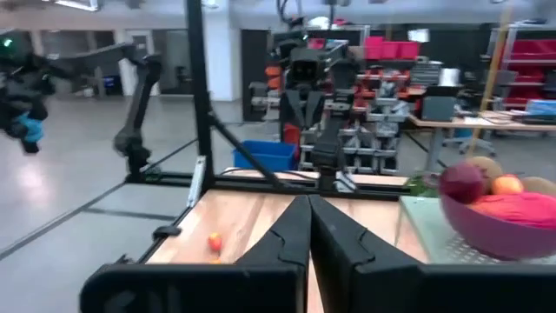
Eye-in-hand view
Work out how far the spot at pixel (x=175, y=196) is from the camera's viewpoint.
~2.581 m

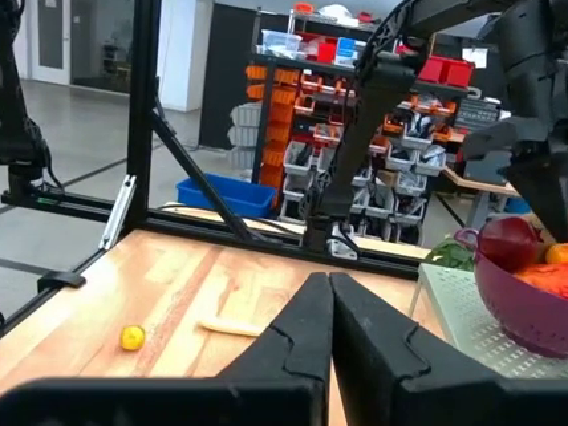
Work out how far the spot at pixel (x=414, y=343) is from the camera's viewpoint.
~0.067 m

